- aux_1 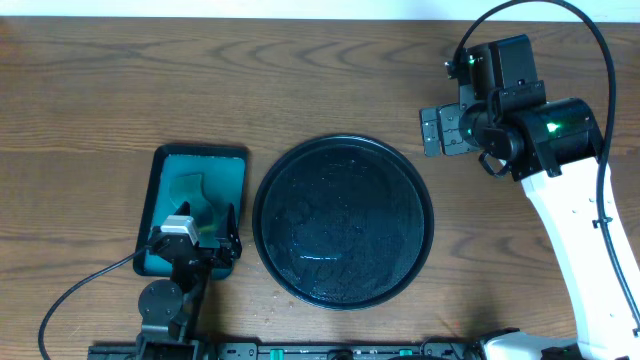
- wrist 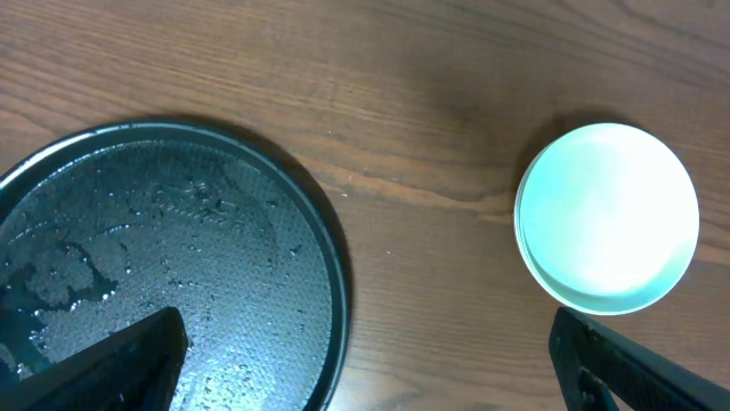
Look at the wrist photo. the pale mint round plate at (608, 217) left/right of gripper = right
